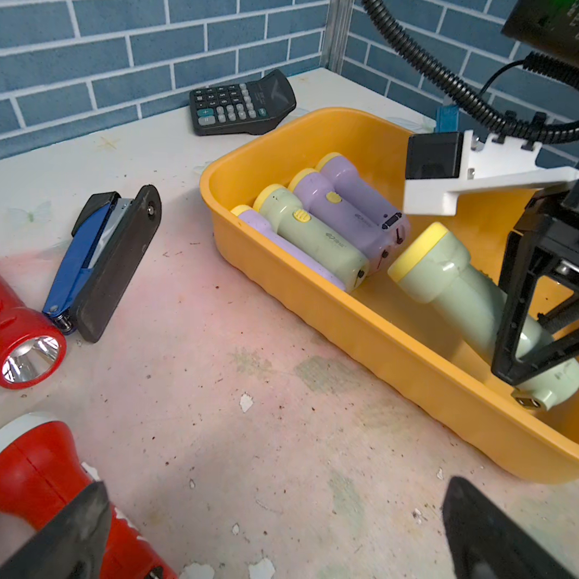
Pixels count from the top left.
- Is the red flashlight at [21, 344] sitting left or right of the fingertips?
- left
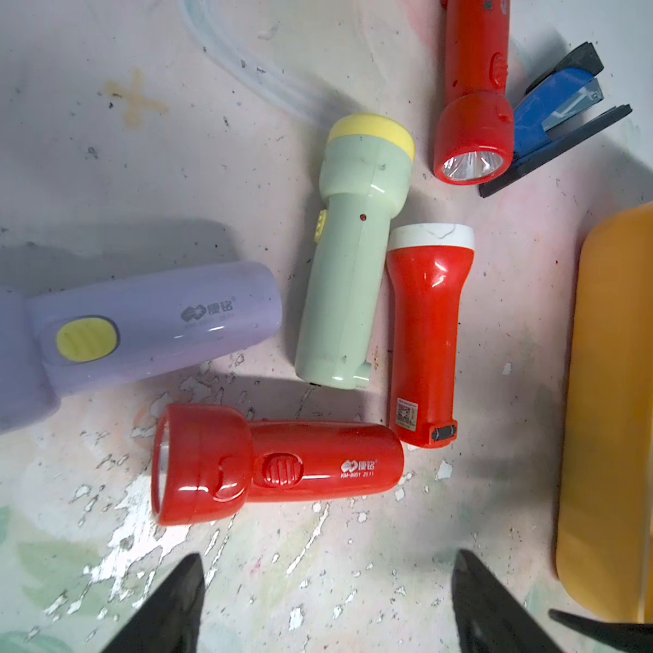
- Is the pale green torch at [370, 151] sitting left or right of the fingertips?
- right
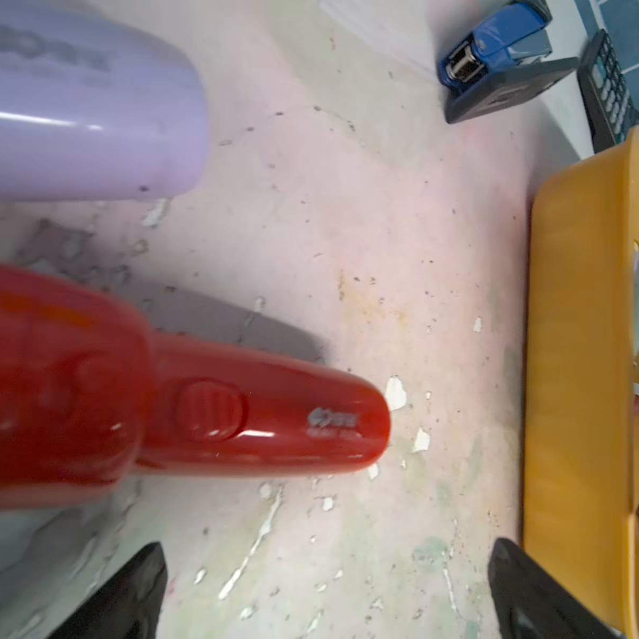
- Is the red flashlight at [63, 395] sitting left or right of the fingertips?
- left
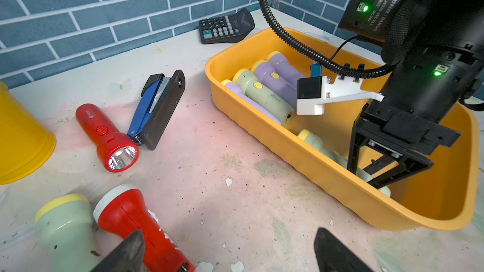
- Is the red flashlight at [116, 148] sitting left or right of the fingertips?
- left
